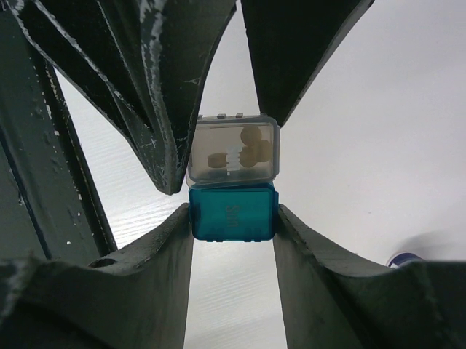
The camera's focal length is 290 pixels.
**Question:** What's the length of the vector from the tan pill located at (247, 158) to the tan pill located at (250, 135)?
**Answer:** 1.0 centimetres

